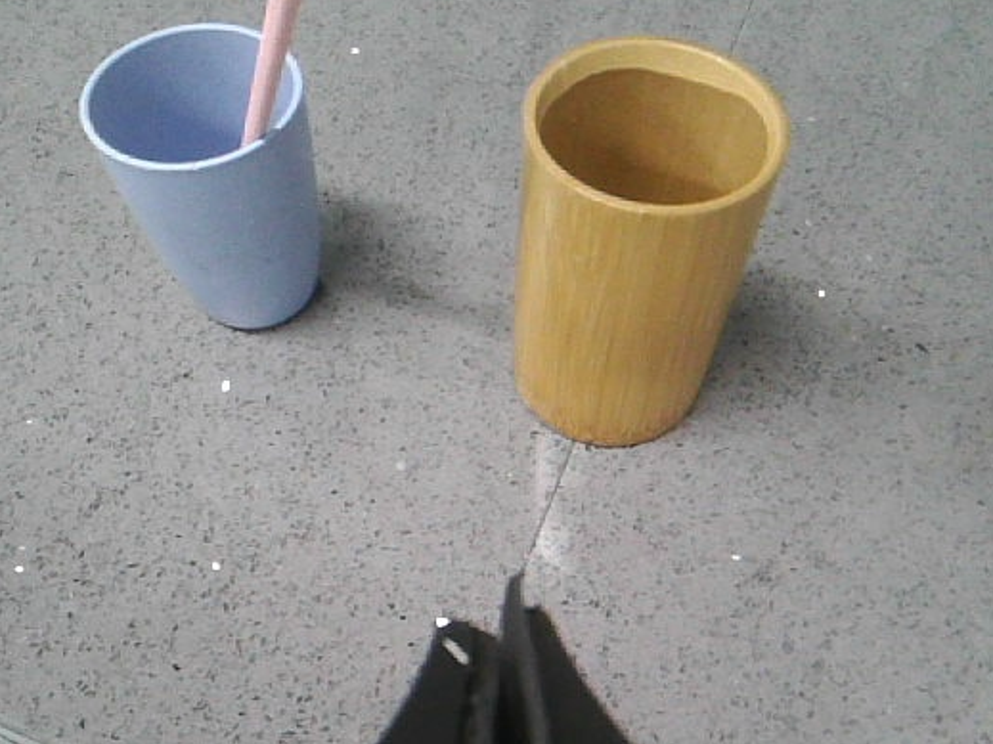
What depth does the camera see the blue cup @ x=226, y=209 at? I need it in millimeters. About 338 mm from the camera.
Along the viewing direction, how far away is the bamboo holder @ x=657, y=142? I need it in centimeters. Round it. 34 cm, roughly.
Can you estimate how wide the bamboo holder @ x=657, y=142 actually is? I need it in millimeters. 74 mm
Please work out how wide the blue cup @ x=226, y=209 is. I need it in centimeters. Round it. About 7 cm.
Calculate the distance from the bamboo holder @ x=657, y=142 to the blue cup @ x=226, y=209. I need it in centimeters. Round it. approx 16 cm
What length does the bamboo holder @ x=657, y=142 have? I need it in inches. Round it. 6 in end to end.
